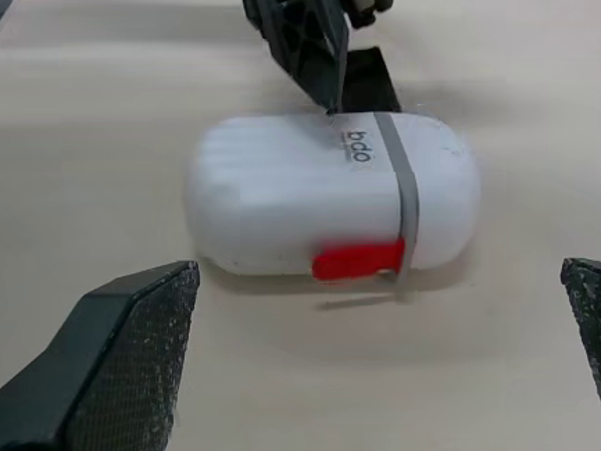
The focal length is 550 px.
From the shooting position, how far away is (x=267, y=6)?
0.204 meters

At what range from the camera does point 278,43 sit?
202mm

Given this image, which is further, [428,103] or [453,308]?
[428,103]

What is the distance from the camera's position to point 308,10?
194 mm

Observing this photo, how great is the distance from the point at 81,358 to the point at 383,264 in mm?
140

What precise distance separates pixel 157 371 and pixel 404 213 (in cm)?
12.3

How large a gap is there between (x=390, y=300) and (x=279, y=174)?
60 mm

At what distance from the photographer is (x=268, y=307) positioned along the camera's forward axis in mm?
192

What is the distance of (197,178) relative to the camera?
196 mm

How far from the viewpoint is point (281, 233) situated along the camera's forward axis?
0.616 feet

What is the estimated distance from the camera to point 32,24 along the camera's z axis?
14.14 inches

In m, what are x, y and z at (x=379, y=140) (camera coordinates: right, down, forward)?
(0.031, -0.033, 0.211)

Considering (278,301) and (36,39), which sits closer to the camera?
(278,301)

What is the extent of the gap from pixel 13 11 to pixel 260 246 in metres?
0.295

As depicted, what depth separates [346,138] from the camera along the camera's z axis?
212mm

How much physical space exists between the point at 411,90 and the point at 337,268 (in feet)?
0.507

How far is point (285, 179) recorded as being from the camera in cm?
19.2

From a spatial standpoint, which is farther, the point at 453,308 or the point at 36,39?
the point at 36,39

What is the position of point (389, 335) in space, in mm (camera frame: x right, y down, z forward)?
(30, 37, 183)

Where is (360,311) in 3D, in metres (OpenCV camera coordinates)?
(0.021, 0.030, 0.191)
